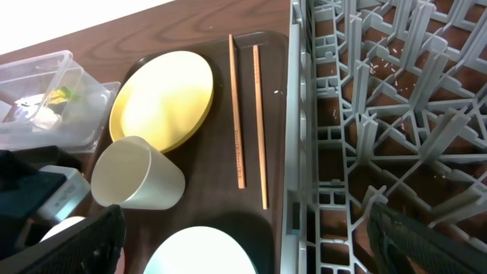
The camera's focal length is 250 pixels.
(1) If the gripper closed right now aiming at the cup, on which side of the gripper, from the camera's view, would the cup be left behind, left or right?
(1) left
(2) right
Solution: 1
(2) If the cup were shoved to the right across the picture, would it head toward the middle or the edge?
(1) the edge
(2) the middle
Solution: 2
